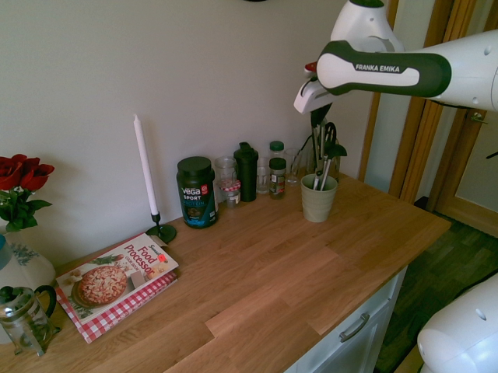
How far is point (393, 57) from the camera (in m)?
0.481
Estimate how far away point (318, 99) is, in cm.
76.0
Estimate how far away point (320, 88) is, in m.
0.727
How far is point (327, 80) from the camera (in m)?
0.590
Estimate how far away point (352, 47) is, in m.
0.566
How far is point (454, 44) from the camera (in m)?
0.437
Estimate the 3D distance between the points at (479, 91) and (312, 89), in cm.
35.4
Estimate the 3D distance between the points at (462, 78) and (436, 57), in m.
0.045
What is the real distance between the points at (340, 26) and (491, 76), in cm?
32.4
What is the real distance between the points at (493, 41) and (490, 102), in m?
0.077
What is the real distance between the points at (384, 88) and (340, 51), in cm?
11.2
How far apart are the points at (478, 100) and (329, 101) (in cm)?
39.5
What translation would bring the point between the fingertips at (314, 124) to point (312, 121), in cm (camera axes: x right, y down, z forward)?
-0.9, -0.7, -1.1
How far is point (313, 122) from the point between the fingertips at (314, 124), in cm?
1.8
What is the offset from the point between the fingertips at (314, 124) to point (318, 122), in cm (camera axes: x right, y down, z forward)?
0.6, -0.2, -2.2
